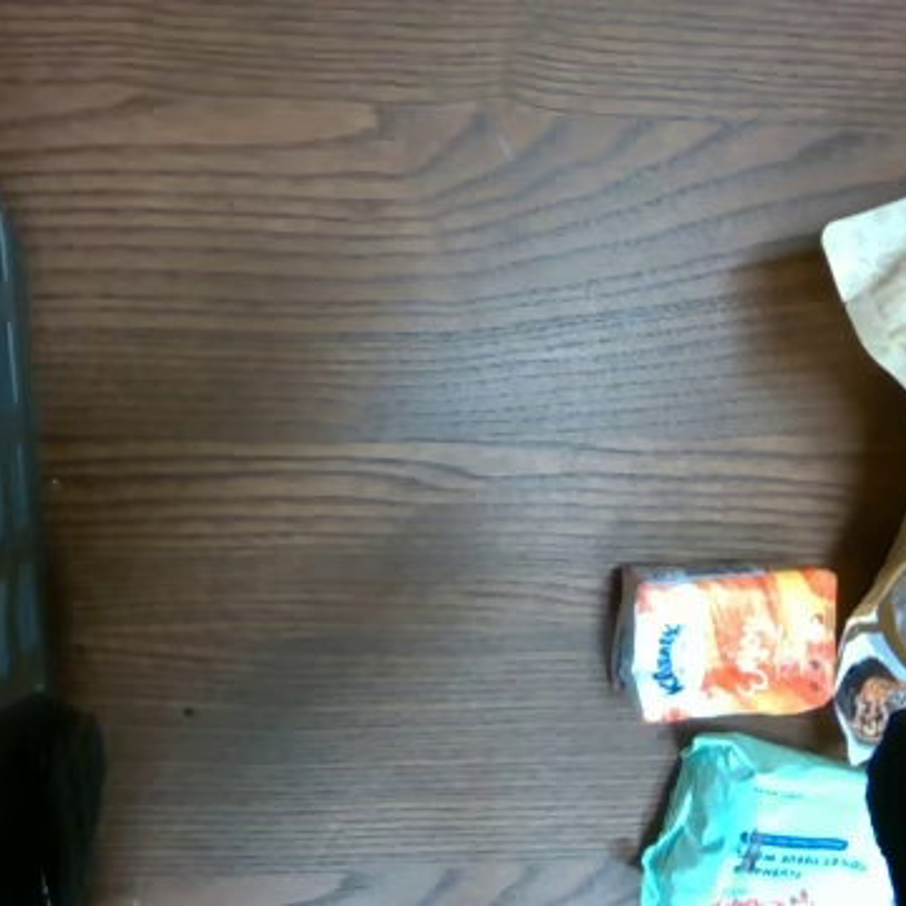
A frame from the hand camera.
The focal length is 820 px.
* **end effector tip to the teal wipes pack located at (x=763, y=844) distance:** 0.249 meters
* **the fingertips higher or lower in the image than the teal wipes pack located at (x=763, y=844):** higher
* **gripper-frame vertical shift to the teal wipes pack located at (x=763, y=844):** 0.184 meters down
